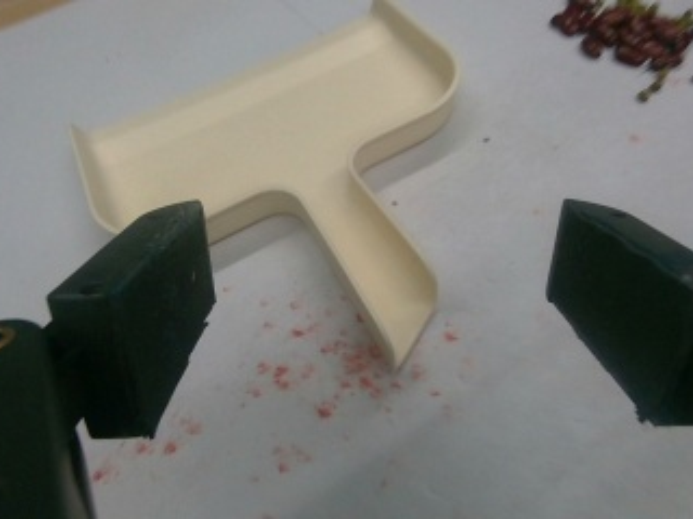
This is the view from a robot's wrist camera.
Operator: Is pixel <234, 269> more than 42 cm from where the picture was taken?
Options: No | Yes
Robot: No
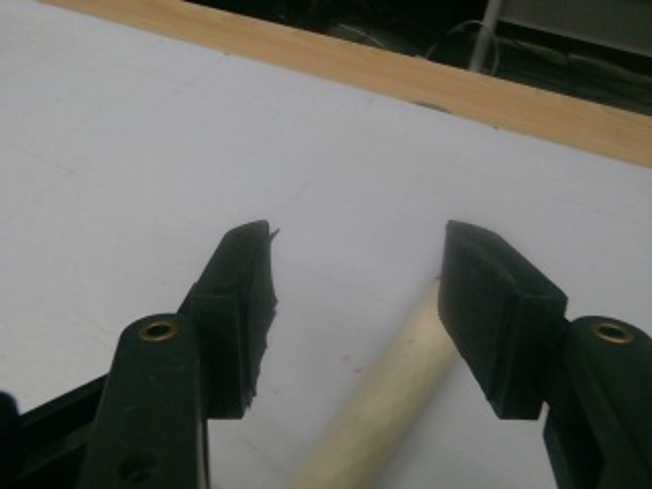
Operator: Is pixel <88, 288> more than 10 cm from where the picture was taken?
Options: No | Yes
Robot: Yes
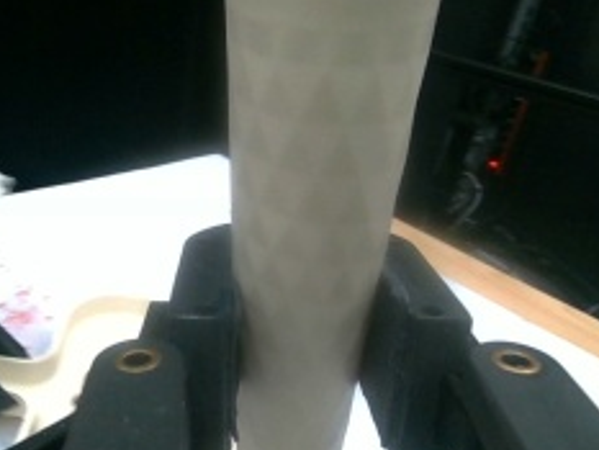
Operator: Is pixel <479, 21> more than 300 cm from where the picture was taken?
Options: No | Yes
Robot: No
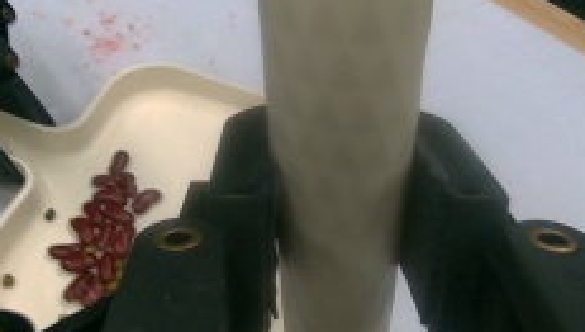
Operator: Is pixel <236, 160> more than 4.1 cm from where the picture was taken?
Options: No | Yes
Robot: Yes
